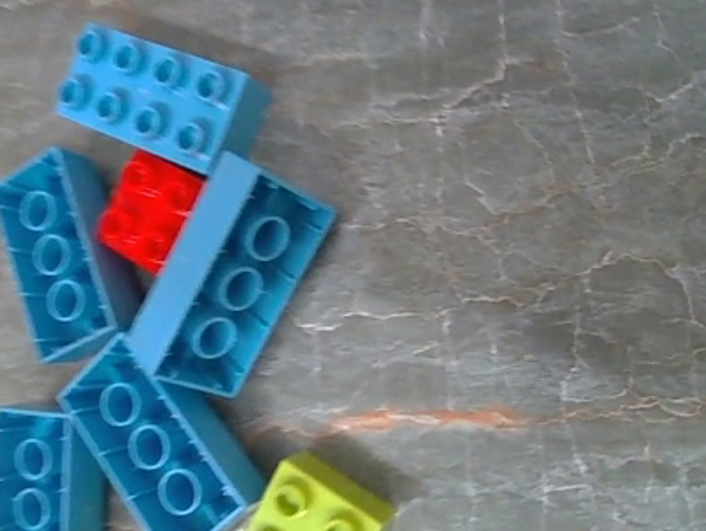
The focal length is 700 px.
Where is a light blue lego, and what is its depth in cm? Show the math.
Location: (176, 105)
Opposite edges: (144, 150), (179, 52)
Apparent span = sqrt((179 - 144)^2 + (150 - 52)^2) = 104 px
Physical span: about 3.1 cm
Depth = focal length * physical span / apparent span = 700 * 3.1 / 104 = 20.9 cm
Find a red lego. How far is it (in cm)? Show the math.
Location: (153, 199)
Opposite edges: (124, 255), (170, 163)
Apparent span = sqrt((170 - 124)^2 + (255 - 163)^2) = 103 px
Physical span: about 3.1 cm
Depth = focal length * physical span / apparent span = 700 * 3.1 / 103 = 21.1 cm
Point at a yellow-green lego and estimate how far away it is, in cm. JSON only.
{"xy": [314, 528], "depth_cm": 18.6}
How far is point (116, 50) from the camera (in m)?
0.216
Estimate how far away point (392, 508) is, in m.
0.194
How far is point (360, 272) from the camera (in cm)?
20.3
